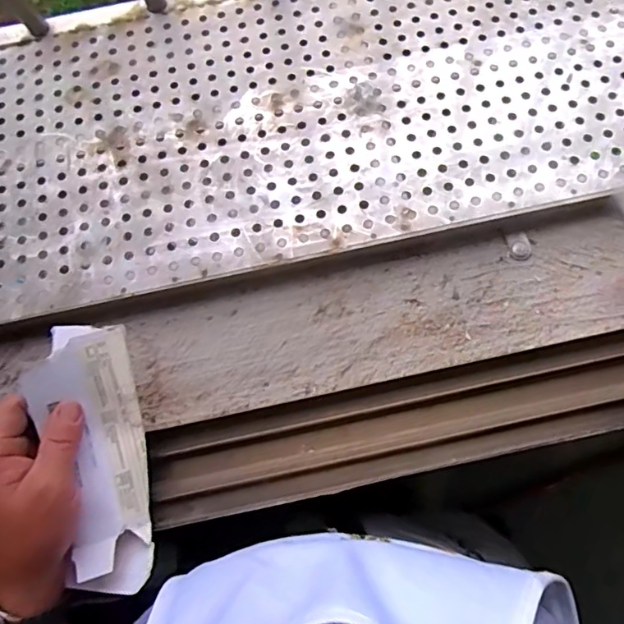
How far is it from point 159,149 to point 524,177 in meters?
0.305

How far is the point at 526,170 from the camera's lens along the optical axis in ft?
1.386

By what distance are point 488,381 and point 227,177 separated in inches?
10.45

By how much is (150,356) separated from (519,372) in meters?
0.285

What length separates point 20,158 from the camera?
0.452m

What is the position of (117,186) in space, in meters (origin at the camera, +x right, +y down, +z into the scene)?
(-0.160, -0.104, 0.449)

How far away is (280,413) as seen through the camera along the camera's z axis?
0.401 metres

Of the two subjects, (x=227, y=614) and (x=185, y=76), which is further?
(x=185, y=76)

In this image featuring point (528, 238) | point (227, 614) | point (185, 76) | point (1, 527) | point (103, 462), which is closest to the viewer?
point (227, 614)

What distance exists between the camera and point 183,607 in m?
0.269

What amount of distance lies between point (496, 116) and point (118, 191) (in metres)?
0.324

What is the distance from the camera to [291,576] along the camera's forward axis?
0.855 ft

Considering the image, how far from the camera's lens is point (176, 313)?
0.440 m

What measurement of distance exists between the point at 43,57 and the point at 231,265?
0.261 metres

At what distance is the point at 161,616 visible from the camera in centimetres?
27.2

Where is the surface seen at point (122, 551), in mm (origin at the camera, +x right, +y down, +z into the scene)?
(-121, 154, 361)

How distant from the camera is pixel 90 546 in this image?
360 millimetres

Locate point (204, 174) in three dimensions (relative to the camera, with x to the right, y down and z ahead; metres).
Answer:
(-0.089, -0.116, 0.448)

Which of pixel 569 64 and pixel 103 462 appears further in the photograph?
pixel 569 64

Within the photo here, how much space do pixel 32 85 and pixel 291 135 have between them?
227 millimetres

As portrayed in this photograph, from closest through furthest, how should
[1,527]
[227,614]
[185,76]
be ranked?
1. [227,614]
2. [1,527]
3. [185,76]

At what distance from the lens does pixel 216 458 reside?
1.314 ft
